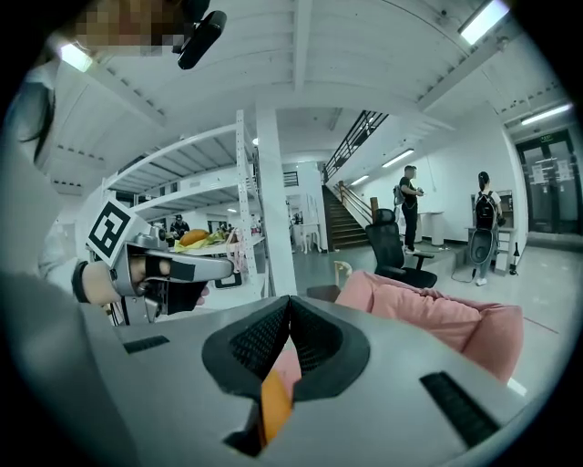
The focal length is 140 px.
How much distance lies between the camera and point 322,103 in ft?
4.442

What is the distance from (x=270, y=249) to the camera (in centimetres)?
127.7

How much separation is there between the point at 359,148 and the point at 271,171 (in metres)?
3.316

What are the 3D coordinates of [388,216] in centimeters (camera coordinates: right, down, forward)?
(109.2, -15.7, 136.5)

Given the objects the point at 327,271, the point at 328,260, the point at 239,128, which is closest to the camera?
the point at 239,128

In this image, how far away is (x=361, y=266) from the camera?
2.394m

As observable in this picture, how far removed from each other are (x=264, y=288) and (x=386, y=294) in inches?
38.55

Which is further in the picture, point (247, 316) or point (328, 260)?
point (328, 260)

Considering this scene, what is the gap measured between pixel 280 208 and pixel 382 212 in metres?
1.122

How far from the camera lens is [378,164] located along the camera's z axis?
12.817ft

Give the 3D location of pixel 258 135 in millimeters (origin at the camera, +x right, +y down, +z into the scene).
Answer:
(-351, -990, 1245)

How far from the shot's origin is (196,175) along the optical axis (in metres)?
1.393

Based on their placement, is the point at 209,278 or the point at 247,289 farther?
the point at 247,289

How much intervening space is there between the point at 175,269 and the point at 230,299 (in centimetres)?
99.5

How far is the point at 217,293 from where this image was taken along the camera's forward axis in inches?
40.19

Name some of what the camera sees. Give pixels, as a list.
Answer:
- armchair [437,315]
- cushion [274,400]

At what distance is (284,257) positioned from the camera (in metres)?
1.300

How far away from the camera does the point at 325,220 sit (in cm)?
331.8
